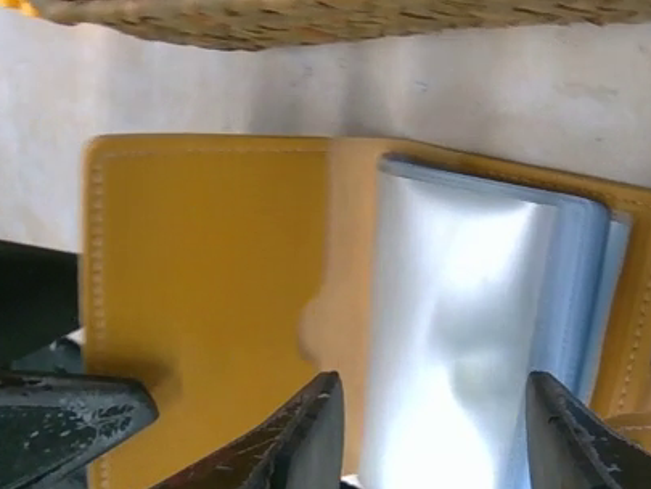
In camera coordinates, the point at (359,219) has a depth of 19.0 cm.
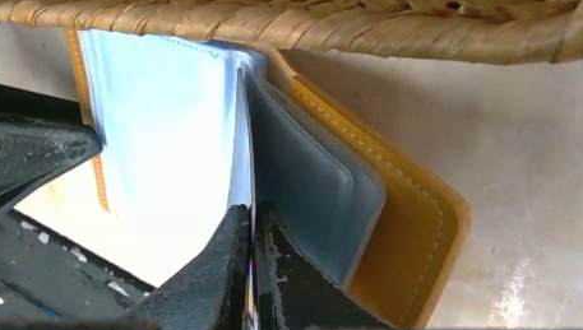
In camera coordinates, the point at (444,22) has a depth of 6.2 cm.
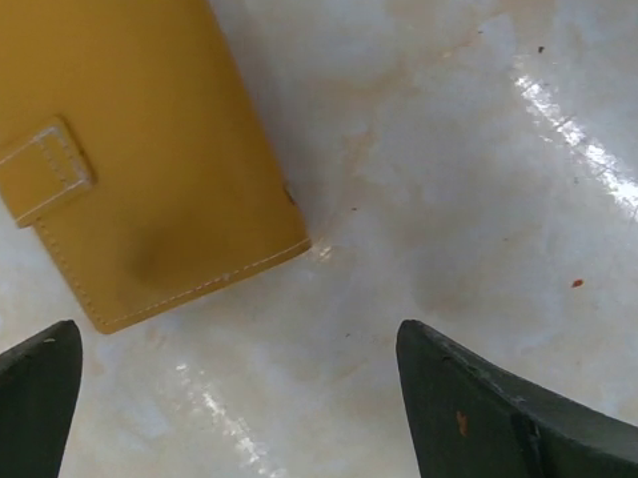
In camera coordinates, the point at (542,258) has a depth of 15.5 cm.
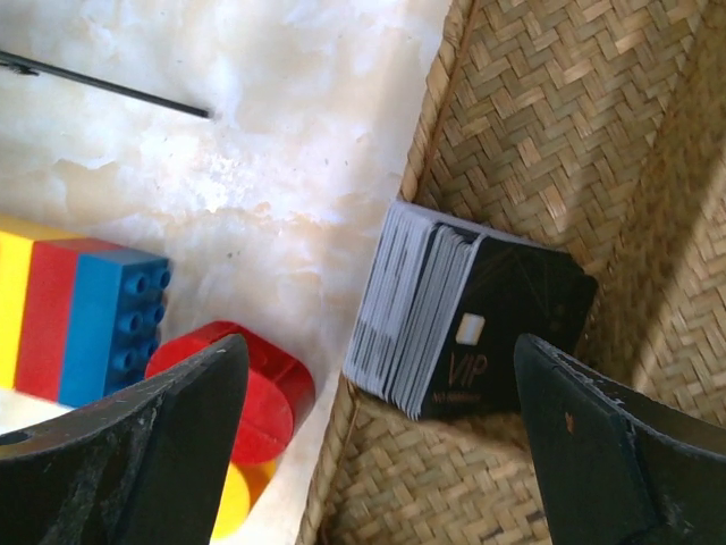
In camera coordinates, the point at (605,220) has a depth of 19.0 cm.
